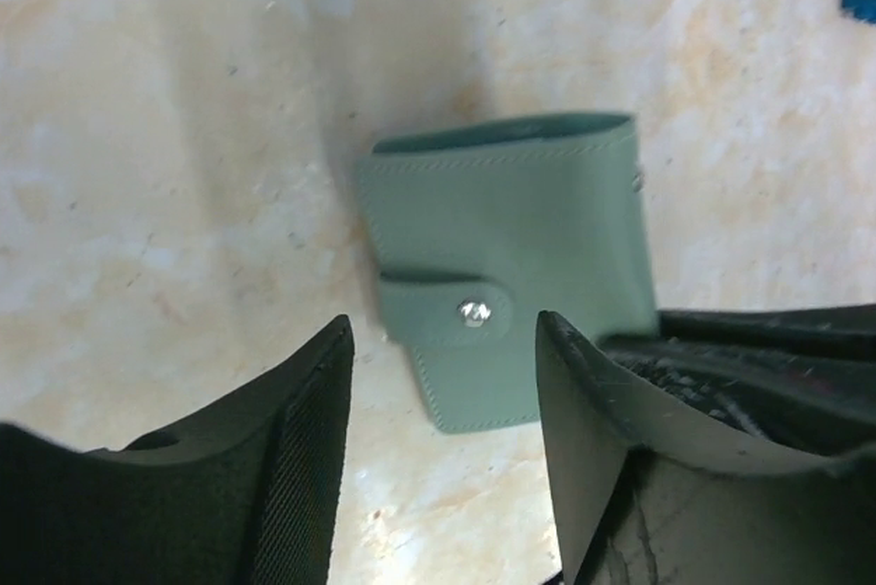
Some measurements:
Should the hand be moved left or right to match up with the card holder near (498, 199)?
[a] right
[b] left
[a] right
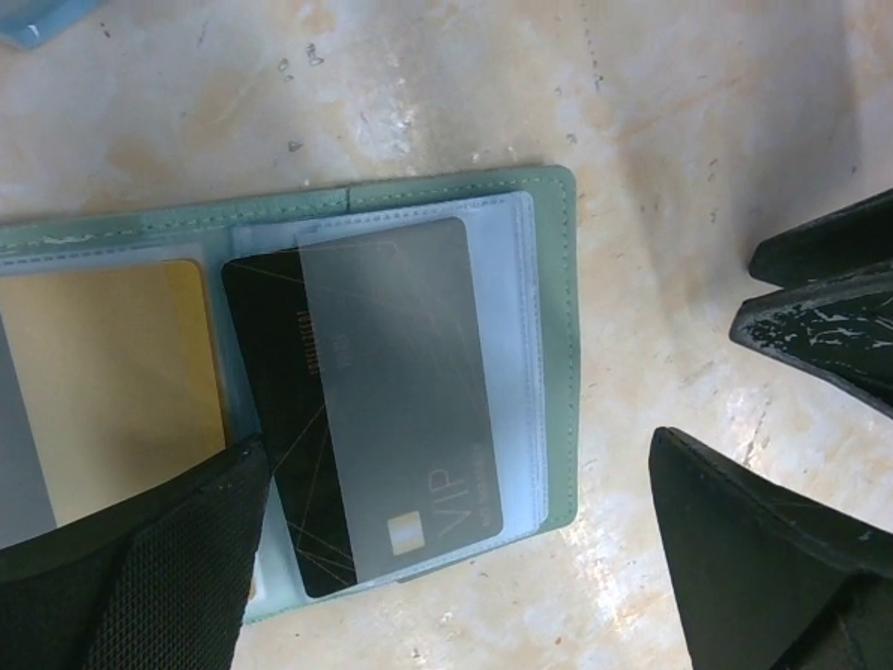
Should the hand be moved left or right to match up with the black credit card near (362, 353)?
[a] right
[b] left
[b] left
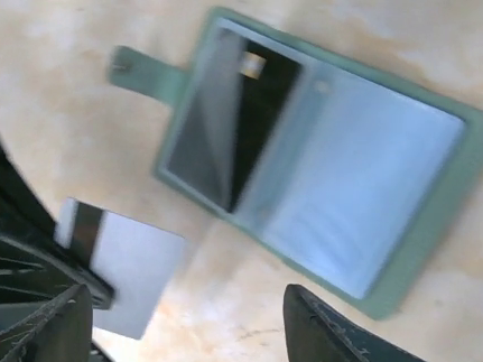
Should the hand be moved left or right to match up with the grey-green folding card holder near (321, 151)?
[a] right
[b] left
[a] right
